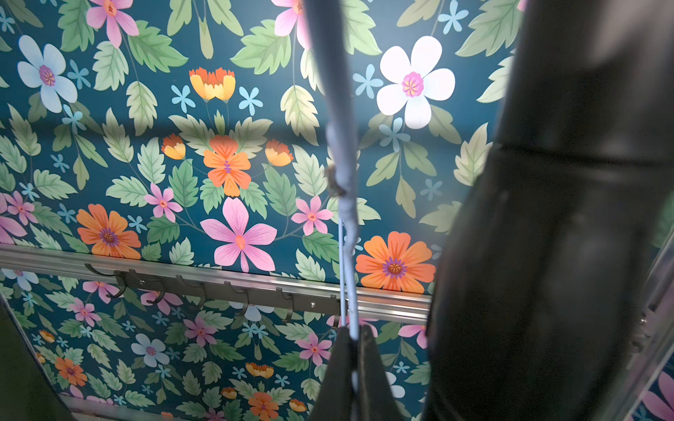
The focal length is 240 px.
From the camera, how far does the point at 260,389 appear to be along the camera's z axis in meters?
0.51

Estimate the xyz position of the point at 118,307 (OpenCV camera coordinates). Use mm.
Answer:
(-464, 192, 475)

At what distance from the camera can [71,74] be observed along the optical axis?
0.32 metres

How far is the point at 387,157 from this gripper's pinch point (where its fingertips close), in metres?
0.24

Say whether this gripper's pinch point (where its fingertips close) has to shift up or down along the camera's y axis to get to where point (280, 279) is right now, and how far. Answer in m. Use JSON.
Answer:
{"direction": "down", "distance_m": 0.062}

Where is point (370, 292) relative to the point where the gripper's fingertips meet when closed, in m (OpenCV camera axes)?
(0.035, 0.075, 0.272)

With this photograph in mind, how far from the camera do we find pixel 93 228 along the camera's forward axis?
410mm

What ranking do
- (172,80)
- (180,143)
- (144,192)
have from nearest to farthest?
(172,80)
(180,143)
(144,192)

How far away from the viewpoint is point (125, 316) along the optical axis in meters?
0.48

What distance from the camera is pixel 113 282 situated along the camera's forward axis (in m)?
0.40

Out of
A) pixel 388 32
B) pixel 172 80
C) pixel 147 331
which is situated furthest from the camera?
pixel 147 331

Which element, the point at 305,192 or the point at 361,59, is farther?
the point at 305,192

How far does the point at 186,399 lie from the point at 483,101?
2.620 ft

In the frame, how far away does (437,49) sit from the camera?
25.5cm

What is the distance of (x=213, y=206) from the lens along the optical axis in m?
0.36

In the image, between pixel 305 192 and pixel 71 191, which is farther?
pixel 71 191

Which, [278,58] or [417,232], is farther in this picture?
[417,232]

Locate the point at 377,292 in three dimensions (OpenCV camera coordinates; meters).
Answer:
(0.046, 0.127, 0.369)

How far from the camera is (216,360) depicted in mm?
496

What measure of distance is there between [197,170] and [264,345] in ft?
1.09

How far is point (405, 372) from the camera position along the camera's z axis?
428 mm

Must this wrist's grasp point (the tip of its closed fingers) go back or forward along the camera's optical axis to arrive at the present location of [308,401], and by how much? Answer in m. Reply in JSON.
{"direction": "back", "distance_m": 0.035}

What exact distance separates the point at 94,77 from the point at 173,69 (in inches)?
4.69

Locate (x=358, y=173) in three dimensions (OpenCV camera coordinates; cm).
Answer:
(1.4, -3.9, 31.4)

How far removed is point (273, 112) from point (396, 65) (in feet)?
0.52

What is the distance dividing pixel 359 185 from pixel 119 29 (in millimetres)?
346

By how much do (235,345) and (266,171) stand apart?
14.06 inches
